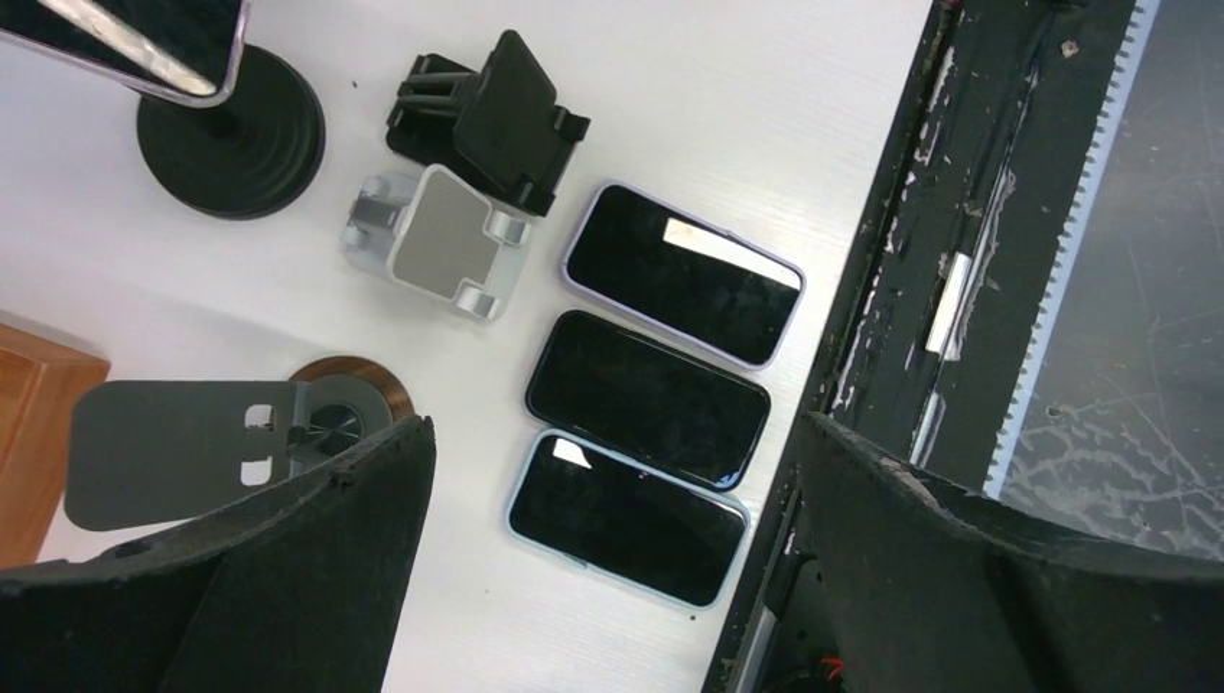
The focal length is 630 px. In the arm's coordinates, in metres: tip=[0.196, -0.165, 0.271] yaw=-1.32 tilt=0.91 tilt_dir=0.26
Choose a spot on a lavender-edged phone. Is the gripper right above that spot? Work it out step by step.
Lavender-edged phone: pixel (656, 263)
Spot straight below the gripper: (618, 389)
Gap right in the picture: about 0.024 m
Gap up in the picture: about 0.081 m
Picture right, in the arm's axes = (cos(yaw), sin(yaw)) = (cos(-1.32), sin(-1.32)) = (0.248, -0.969)
Picture up, in the arm's axes = (-sin(yaw), cos(yaw)) = (0.969, 0.248)
Move = gap right * picture right + gap up * picture up = 0.024 * (0.248, -0.969) + 0.081 * (0.969, 0.248) = (0.084, -0.003) m
Target = tip + move = (0.196, -0.165) + (0.084, -0.003) = (0.280, -0.168) m
Length of the move = sqrt(0.084^2 + (-0.003)^2) = 0.084 m
Lined up (within 0.02 m)? 0.084 >= 0.02, so no
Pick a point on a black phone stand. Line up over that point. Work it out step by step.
Black phone stand: pixel (231, 152)
Spot straight below the gripper: (618, 389)
Gap right in the picture: about -0.245 m
Gap up in the picture: about 0.151 m
Picture right, in the arm's axes = (cos(yaw), sin(yaw)) = (cos(-1.32), sin(-1.32)) = (0.248, -0.969)
Picture up, in the arm's axes = (-sin(yaw), cos(yaw)) = (0.969, 0.248)
Move = gap right * picture right + gap up * picture up = -0.245 * (0.248, -0.969) + 0.151 * (0.969, 0.248) = (0.086, 0.275) m
Target = tip + move = (0.196, -0.165) + (0.086, 0.275) = (0.282, 0.110) m
Length of the move = sqrt(0.086^2 + 0.275^2) = 0.288 m
Lined up before the move (within 0.02 m)? 0.288 >= 0.02, so no
